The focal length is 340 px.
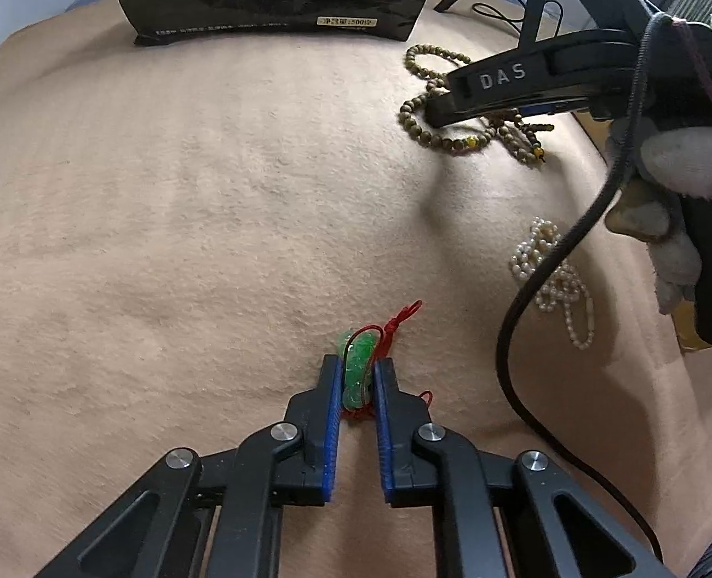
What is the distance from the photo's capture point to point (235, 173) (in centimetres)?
14.4

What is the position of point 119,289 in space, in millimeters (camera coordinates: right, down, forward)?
(-98, 1, 115)

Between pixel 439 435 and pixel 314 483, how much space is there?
33 millimetres

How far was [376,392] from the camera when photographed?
0.338 feet

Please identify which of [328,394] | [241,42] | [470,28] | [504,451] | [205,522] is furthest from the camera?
[470,28]

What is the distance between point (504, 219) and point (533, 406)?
95 millimetres

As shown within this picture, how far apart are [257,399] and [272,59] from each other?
0.206 meters

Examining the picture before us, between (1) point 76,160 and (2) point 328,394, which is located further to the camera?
(1) point 76,160

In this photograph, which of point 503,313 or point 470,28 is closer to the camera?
point 503,313

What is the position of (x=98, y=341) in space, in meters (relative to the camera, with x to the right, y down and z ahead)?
(-0.104, 0.022, 0.106)

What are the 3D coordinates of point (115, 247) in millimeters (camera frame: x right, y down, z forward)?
(-106, -18, 120)

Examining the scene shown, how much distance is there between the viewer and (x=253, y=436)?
77 millimetres

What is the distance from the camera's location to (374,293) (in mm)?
135

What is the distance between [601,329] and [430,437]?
13.9cm

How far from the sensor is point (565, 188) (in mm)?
186

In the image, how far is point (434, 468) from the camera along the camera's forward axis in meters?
0.072

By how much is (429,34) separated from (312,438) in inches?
12.56

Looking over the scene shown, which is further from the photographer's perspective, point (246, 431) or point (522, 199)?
point (522, 199)

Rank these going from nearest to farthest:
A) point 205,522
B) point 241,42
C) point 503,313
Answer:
point 205,522
point 503,313
point 241,42

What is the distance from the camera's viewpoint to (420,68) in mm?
199

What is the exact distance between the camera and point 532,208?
17.1cm

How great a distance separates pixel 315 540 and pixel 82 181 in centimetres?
19.8

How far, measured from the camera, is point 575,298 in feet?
0.495
